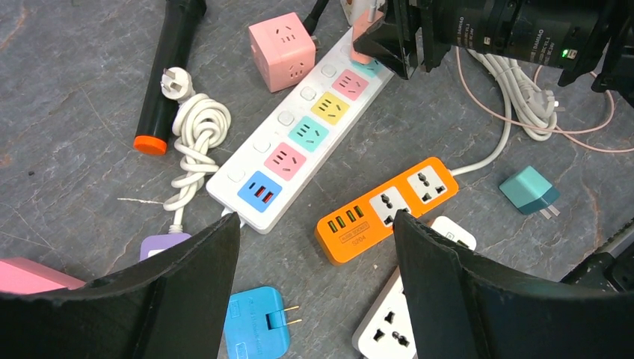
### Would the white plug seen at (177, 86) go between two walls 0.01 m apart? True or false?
False

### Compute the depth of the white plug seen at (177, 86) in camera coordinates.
Roughly 34.2 cm.

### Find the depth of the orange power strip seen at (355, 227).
Approximately 32.4 cm.

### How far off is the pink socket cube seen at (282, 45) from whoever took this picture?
That's 36.1 cm.

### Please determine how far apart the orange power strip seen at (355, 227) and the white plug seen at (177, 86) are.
23.9 cm or so.

